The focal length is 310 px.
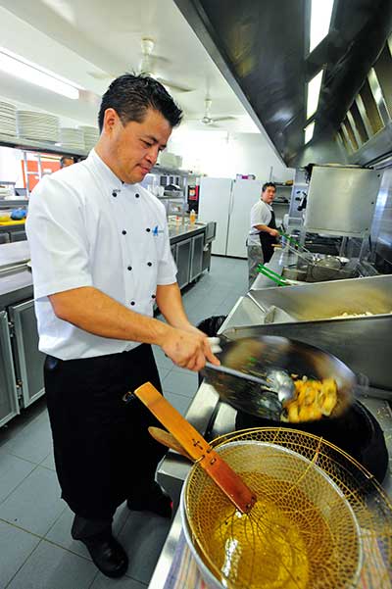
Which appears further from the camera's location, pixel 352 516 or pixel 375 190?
pixel 375 190

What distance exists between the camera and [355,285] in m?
1.52

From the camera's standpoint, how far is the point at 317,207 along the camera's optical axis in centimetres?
250

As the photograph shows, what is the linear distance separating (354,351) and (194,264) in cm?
404

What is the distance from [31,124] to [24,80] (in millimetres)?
3118

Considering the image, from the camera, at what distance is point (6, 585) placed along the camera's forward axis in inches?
46.7

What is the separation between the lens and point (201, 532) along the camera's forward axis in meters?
0.47

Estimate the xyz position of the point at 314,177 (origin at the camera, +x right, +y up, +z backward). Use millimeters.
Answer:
(935, 923, -2449)

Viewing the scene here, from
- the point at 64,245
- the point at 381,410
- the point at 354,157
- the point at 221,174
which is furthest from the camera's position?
the point at 221,174

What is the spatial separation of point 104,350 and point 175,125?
80 centimetres

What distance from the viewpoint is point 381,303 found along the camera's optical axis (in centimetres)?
147

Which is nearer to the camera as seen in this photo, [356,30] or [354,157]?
[356,30]

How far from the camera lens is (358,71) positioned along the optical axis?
1931 millimetres

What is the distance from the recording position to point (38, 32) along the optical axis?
3.58m

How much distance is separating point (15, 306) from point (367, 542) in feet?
5.92

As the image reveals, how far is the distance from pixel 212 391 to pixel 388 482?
0.50 meters

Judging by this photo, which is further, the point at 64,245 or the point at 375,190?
the point at 375,190

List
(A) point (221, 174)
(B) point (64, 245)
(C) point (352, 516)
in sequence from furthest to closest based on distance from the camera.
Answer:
(A) point (221, 174)
(B) point (64, 245)
(C) point (352, 516)

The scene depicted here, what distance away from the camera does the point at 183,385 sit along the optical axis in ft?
8.08

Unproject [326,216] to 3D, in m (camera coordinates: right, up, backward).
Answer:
(1.05, 0.63, -2.49)

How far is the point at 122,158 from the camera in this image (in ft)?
3.22

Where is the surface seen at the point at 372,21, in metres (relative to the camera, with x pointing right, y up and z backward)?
(0.74, 1.14, -1.29)

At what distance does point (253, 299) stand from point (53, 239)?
3.44 feet
